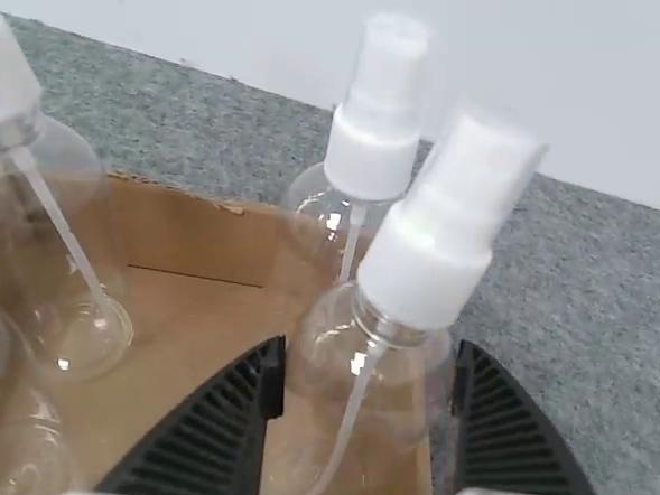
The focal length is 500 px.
distance camera to the spot at x=598, y=305: 27.4 centimetres.
depth reading for the spot at x=550, y=202: 32.4 centimetres.
nearer item, the spot at x=333, y=105 vs the spot at x=28, y=81: The spot at x=28, y=81.
